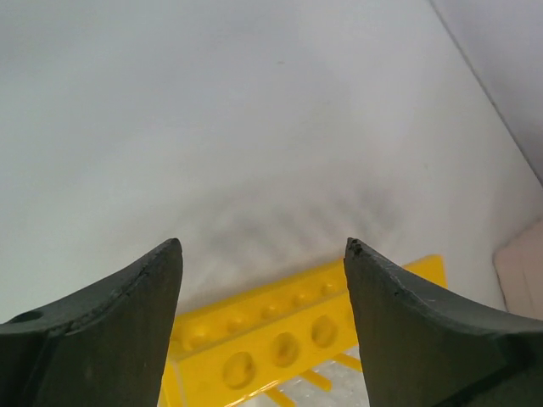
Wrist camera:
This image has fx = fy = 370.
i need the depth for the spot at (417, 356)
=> 78 millimeters.
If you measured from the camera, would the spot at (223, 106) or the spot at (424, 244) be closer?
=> The spot at (223, 106).
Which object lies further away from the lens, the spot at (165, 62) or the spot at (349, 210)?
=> The spot at (349, 210).
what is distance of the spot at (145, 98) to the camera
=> 291 millimeters.
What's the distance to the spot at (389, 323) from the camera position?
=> 96 millimeters.
